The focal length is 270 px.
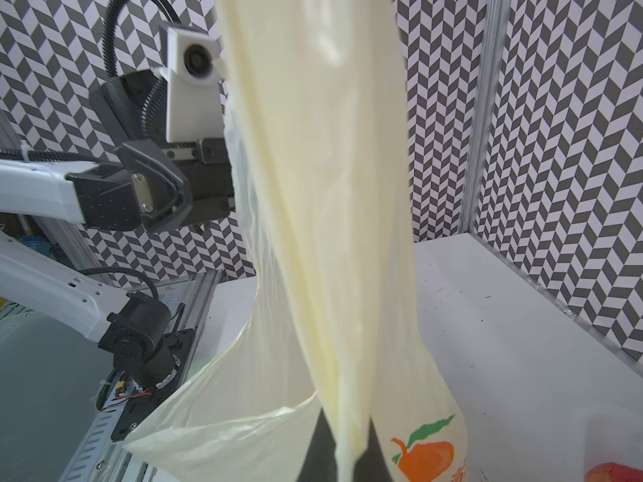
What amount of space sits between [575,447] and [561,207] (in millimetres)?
380

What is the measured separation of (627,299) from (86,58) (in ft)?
3.388

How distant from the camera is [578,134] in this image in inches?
17.68

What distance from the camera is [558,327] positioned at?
18.21 inches

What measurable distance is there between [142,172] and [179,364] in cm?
41.0

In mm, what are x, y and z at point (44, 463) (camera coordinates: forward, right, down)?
(400, -409, 306)

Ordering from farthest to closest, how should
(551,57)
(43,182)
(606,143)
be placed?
(551,57) > (606,143) > (43,182)

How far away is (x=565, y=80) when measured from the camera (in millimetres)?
458

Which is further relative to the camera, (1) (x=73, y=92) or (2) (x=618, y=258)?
(1) (x=73, y=92)

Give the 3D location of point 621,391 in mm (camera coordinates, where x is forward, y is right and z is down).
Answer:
(357, 431, 203)

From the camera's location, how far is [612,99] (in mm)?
394

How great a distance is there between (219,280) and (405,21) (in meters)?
0.722

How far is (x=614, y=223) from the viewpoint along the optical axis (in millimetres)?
409

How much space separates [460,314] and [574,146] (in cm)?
34.3

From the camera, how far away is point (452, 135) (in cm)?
68.4

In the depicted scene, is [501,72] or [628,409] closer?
[628,409]

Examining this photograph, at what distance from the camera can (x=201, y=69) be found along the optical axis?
22.4 cm

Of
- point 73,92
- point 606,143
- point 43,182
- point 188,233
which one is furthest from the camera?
point 188,233

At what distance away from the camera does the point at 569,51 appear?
1.466 ft

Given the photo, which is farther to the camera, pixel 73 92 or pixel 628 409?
pixel 73 92

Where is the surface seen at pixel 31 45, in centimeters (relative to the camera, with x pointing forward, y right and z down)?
(53.3, -52.8, -33.2)

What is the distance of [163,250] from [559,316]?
914 millimetres

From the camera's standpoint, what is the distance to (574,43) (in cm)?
43.6
